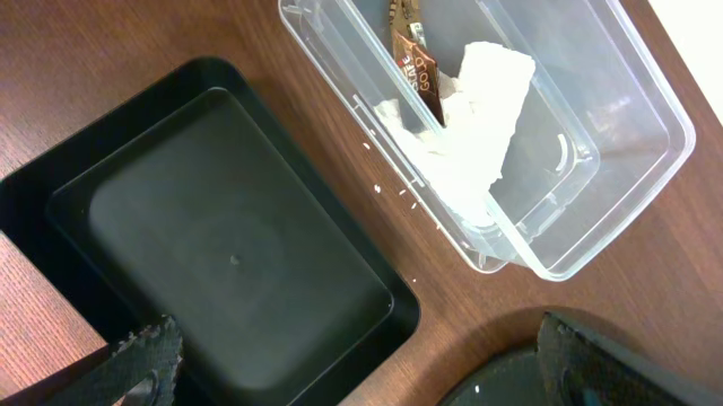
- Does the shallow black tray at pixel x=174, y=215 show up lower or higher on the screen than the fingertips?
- Higher.
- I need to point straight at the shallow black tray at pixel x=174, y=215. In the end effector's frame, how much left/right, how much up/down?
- Left 15.3 centimetres, down 6.7 centimetres.
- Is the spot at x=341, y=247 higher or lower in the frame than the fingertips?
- Higher.
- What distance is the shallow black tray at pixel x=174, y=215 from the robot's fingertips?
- 25.4 centimetres.
